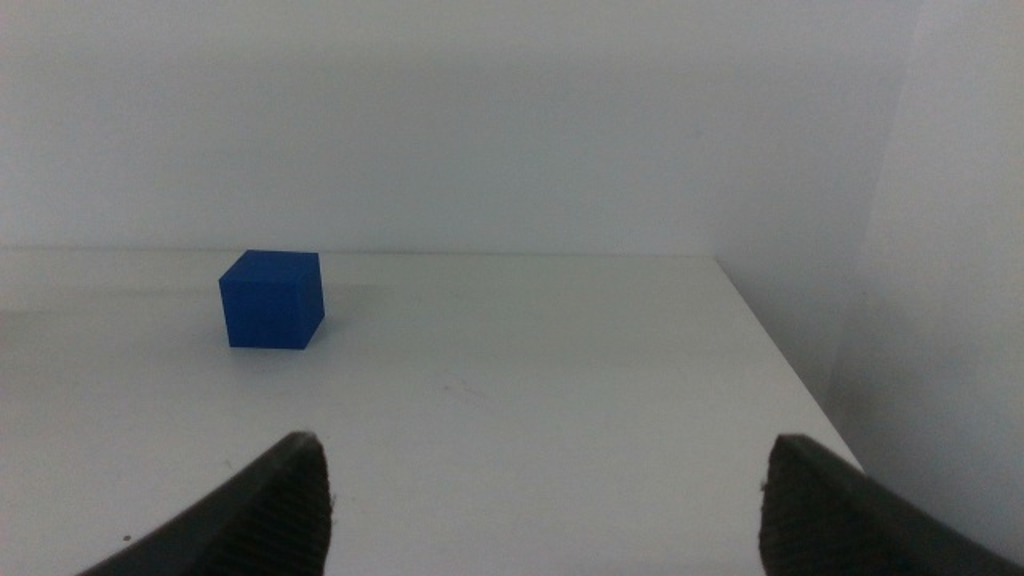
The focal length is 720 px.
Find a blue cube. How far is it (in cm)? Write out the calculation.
Position in the image: (274, 300)
Edge pixels: (220, 298), (323, 301)
Size in the image = √((323 − 220)² + (301 − 298)²) = 103 px
Real size ≈ 7.0 cm
Distance from the camera = focal length × real size ÷ size in the image = 720 × 7.0 ÷ 103 = 48.9 cm
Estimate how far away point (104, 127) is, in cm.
61.2
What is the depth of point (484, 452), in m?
0.399
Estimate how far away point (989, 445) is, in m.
0.500
